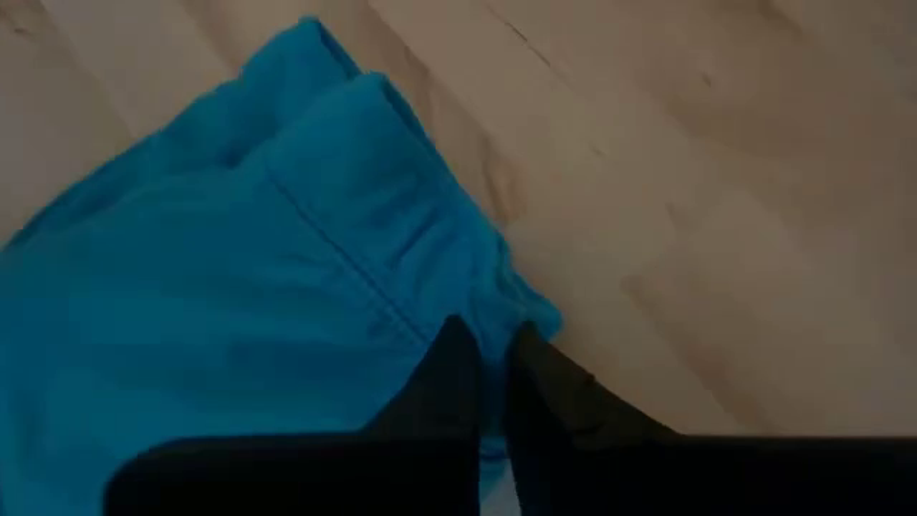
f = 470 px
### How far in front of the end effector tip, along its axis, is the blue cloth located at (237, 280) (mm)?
Approximately 31 mm

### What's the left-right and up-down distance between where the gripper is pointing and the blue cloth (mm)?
Left 77 mm / up 4 mm

